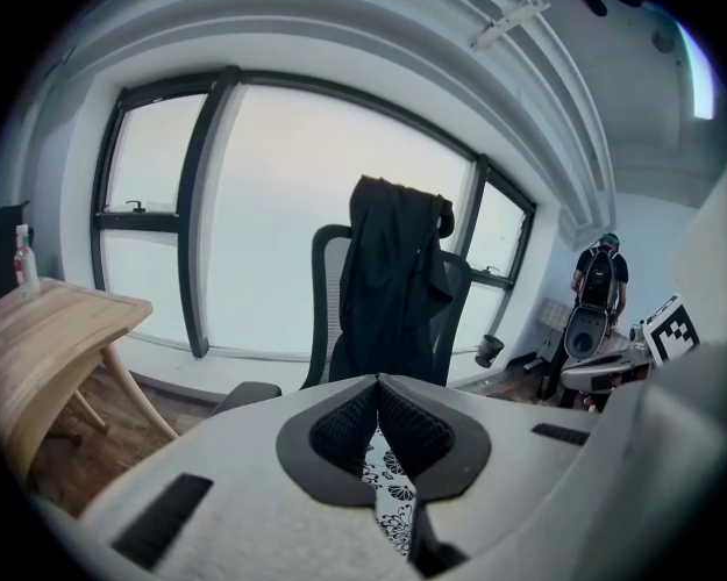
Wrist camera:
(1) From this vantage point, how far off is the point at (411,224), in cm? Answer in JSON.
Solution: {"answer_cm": 49.4}
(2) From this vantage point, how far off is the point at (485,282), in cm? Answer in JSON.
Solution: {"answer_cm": 130.6}
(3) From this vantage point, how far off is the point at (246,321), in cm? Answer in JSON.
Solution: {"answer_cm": 94.0}
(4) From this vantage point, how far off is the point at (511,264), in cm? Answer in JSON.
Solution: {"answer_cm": 138.0}
